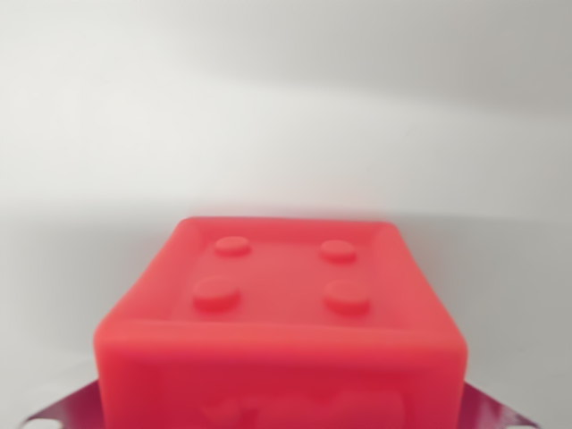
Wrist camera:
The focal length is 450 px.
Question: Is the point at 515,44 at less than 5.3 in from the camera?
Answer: yes

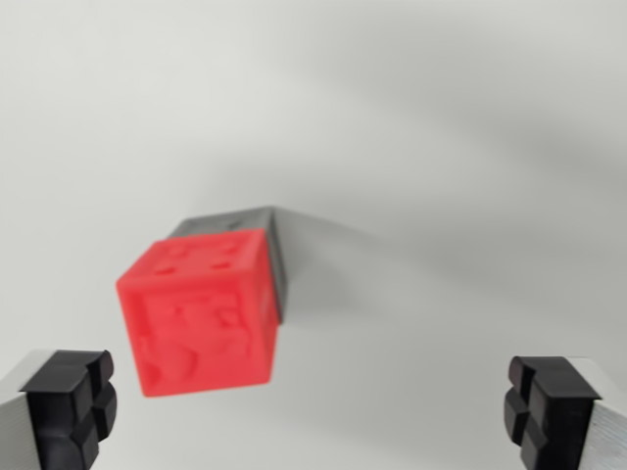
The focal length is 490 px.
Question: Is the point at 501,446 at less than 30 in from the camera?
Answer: yes

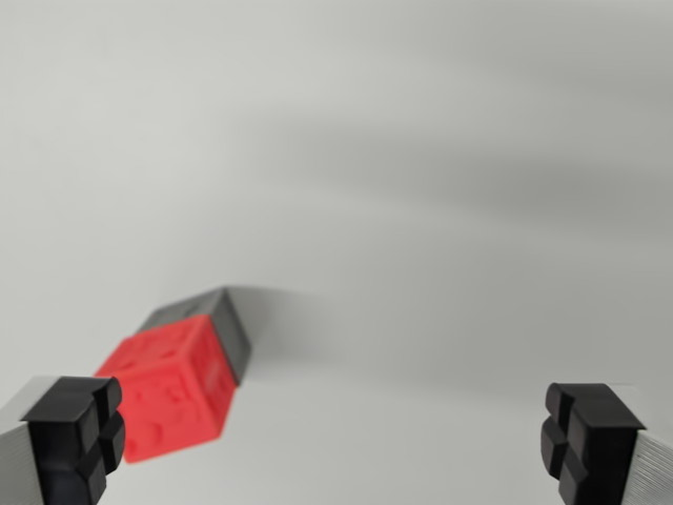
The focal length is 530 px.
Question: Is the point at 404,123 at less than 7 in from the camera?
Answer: no

